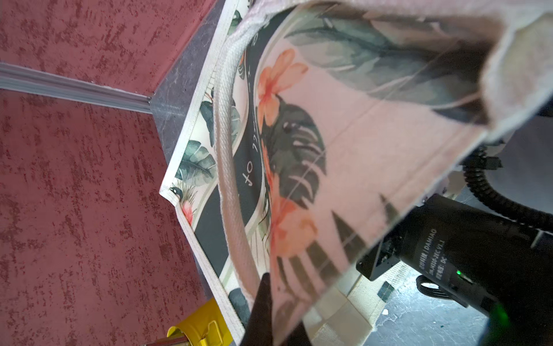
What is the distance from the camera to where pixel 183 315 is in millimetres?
488

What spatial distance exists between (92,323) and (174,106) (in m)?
0.464

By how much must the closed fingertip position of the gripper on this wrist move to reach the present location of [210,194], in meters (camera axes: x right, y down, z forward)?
(-0.087, -0.021, 0.169)

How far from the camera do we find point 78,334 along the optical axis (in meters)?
0.351

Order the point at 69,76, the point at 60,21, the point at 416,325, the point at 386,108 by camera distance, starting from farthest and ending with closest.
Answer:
1. the point at 69,76
2. the point at 60,21
3. the point at 416,325
4. the point at 386,108

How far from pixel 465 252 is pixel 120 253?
0.581 metres

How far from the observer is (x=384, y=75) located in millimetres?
73

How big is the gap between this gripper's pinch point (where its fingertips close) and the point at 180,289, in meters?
0.532

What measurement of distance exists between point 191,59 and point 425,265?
0.545 m

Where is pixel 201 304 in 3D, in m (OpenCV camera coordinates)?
(-0.200, 0.339, 0.529)

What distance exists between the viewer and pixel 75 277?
375mm

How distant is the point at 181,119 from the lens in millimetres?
499

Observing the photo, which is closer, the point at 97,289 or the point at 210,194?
the point at 210,194

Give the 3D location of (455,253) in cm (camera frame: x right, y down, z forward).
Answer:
(11.1, 4.7, 11.8)

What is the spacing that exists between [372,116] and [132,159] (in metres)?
0.634

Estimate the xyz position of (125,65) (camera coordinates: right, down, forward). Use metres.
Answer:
(-0.379, -0.252, 0.492)

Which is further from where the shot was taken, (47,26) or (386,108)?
(47,26)

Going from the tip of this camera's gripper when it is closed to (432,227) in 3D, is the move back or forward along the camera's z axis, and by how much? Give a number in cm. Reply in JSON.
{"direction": "forward", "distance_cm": 3.6}

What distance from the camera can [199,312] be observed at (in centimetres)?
38.5

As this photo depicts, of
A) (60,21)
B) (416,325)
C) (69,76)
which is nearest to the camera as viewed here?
(416,325)

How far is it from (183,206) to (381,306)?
0.281 meters

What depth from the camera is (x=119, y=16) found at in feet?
1.288

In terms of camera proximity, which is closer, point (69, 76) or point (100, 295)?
point (100, 295)

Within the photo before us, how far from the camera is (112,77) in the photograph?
509mm

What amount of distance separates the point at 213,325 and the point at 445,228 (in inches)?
15.70

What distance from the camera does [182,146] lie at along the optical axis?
0.314 metres

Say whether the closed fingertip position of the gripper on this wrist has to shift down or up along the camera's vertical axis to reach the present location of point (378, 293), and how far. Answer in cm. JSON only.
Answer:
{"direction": "down", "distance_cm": 7.1}
